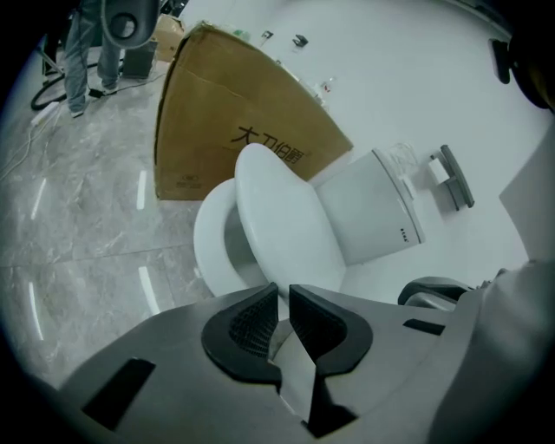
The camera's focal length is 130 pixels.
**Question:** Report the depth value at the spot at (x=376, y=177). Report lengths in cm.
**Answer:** The range from the camera to the spot at (x=376, y=177) is 37.0cm.

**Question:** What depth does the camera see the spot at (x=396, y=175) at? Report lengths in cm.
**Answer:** The scene depth at the spot at (x=396, y=175) is 32.4cm.

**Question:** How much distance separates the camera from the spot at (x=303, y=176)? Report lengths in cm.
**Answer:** Judging by eye, the spot at (x=303, y=176) is 75.0cm from the camera.

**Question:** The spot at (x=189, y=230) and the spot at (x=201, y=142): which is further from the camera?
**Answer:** Depth comparison of the spot at (x=189, y=230) and the spot at (x=201, y=142): the farther is the spot at (x=189, y=230).

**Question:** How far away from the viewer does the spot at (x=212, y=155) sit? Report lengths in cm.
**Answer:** The distance between the lens and the spot at (x=212, y=155) is 40.0cm.

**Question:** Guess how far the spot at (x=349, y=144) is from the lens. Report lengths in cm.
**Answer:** The camera is separated from the spot at (x=349, y=144) by 59.2cm.

